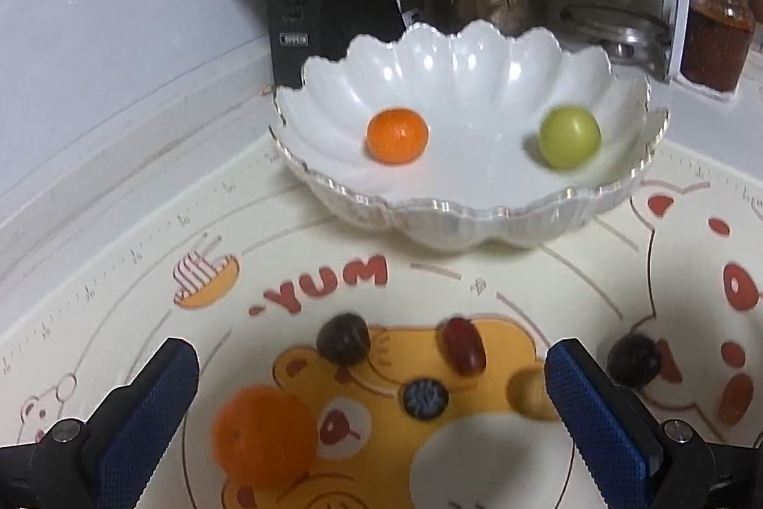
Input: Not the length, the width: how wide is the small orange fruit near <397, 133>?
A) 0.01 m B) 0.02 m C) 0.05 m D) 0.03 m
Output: C
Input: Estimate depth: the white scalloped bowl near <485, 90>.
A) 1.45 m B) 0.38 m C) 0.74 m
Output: B
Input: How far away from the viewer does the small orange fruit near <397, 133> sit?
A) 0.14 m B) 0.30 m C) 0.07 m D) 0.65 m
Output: B
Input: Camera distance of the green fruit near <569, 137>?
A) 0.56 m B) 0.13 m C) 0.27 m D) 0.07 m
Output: C
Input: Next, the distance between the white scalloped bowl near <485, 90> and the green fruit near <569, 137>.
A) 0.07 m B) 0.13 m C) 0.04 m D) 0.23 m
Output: B
